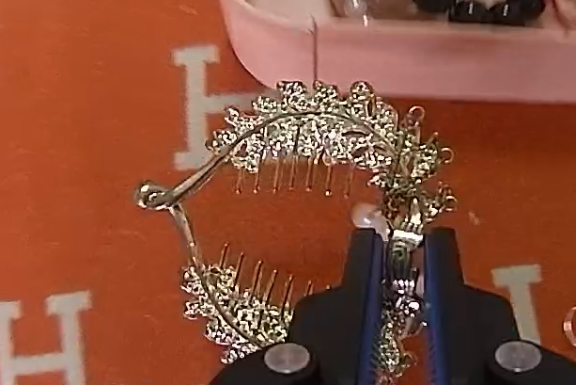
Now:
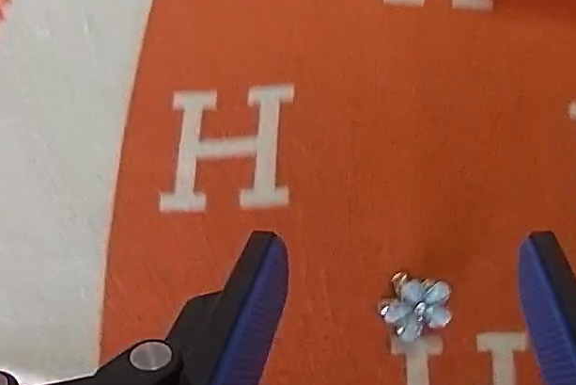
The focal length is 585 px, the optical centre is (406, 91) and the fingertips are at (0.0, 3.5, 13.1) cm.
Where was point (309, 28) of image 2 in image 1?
[99, 213]
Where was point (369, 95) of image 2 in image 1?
[167, 296]
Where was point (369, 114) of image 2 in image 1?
[169, 320]
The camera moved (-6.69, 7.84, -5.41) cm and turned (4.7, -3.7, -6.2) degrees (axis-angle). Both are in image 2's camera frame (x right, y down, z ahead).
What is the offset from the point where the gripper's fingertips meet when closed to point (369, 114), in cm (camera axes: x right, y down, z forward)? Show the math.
Match in image 1: (169, 320)
Lens distortion: too large to triangulate
Depth ~ 23.7 cm
Right of the camera = (x - centre x) * depth / focal length = (369 - 406) * 23.7 / 585 = -1.5 cm
Down from the camera = (y - centre y) * depth / focal length = (114 - 91) * 23.7 / 585 = 0.9 cm
From the fingertips = (right, down, depth) - fingertips = (-1.5, 0.9, 23.7) - (0.0, 3.5, 13.1) = (-1.5, -2.6, 10.6) cm
Between the fingers? no
